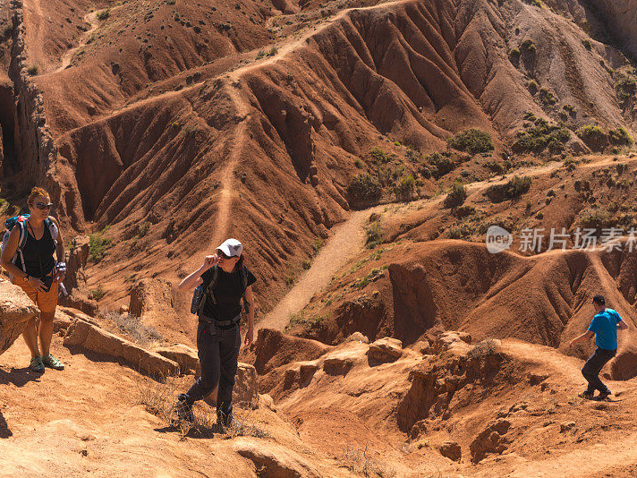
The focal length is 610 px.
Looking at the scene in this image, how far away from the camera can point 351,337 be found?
23.0 meters

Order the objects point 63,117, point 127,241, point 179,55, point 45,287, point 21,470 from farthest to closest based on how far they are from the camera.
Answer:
1. point 179,55
2. point 63,117
3. point 127,241
4. point 45,287
5. point 21,470

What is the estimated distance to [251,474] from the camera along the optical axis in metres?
6.35

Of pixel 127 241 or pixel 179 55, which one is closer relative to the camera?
pixel 127 241

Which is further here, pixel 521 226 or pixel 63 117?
pixel 63 117

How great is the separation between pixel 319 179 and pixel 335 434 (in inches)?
1148

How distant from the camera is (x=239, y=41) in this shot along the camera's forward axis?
54788mm

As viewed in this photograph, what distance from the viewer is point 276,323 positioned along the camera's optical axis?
29405 millimetres

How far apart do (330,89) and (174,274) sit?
23.2m

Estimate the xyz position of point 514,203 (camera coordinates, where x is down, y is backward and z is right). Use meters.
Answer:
(-1.79, -30.59, 9.94)

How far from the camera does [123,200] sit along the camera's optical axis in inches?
1543

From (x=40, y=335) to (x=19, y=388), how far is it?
1.03 m

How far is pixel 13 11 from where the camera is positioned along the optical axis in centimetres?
5717

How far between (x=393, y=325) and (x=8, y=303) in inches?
800

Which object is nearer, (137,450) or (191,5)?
(137,450)

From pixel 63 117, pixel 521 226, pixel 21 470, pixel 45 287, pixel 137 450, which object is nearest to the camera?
pixel 21 470

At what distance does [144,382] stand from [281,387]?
39.0 ft

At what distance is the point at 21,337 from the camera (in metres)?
9.54

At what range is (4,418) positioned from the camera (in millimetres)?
5963

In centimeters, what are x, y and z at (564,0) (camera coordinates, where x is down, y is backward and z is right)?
(-2560, -6484, 2637)

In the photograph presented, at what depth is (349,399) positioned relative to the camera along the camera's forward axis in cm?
1674

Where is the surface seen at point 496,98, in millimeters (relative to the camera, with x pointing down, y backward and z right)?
(-12054, -51738, 15272)

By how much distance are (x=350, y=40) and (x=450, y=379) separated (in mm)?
41992
